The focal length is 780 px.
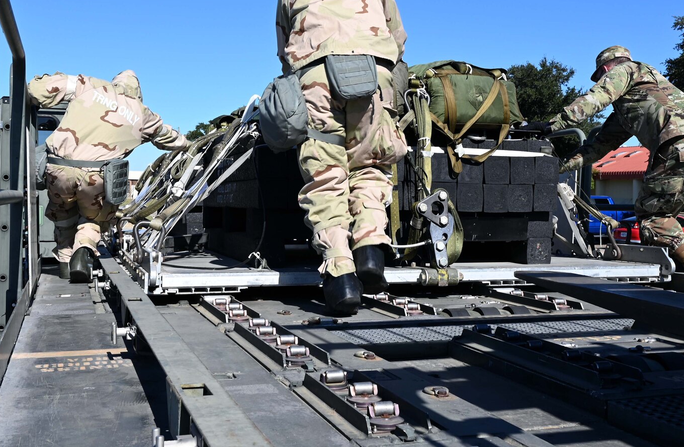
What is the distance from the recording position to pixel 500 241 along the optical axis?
14.0ft

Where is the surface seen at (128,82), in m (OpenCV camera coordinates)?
(-1.48, -0.98, 5.41)

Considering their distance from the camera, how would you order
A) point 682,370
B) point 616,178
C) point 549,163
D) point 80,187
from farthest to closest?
1. point 616,178
2. point 80,187
3. point 549,163
4. point 682,370

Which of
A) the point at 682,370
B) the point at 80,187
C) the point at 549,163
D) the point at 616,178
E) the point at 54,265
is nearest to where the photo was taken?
the point at 682,370

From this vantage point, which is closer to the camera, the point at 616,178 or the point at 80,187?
the point at 80,187

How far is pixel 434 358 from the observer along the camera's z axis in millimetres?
2400

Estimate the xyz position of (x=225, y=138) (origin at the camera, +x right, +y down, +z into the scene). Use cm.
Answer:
(-62, -45, 414)

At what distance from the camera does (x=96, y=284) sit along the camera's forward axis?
3903 millimetres

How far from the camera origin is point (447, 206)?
3726 mm

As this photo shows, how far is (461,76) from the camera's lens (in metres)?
4.29

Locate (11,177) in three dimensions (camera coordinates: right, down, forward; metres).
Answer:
(-1.44, -0.20, 3.37)

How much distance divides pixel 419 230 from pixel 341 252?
735mm

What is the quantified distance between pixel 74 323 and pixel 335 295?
38.6 inches

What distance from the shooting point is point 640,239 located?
5.19 meters

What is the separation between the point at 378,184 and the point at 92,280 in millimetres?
1748

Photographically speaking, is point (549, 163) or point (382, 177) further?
point (549, 163)

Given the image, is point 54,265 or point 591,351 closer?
point 591,351

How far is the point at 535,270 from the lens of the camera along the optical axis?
2298 mm

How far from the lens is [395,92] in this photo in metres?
3.79

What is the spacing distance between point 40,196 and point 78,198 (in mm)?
2209

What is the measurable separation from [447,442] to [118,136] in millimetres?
4208

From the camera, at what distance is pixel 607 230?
4.40 m

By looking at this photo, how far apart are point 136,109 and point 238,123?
1.56m
